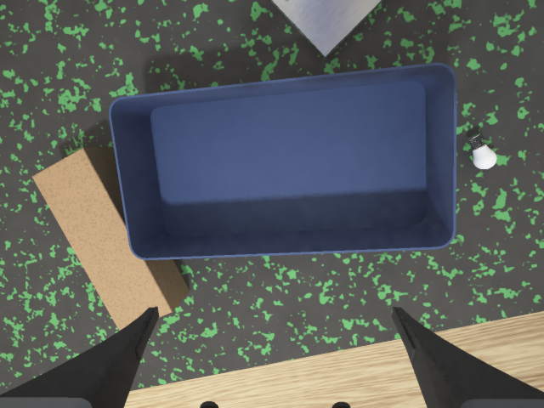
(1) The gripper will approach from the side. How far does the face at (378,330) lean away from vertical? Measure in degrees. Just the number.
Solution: 90
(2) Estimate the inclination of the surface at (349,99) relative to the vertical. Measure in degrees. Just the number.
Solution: 90
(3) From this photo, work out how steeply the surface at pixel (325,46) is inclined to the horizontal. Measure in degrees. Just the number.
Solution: 0
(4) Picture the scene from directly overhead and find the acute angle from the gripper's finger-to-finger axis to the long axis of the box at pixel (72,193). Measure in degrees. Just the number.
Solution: 64
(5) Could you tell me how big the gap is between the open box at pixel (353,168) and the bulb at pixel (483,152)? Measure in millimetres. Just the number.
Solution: 34
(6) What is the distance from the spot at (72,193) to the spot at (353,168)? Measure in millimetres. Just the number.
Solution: 283
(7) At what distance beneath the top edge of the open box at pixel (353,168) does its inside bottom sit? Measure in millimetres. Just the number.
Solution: 74
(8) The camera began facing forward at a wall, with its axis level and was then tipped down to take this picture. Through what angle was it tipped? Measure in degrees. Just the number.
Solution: 77
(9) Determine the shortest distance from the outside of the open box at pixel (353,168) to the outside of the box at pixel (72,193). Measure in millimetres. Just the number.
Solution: 8
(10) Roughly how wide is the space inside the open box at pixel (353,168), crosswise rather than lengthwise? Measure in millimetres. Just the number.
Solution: 143
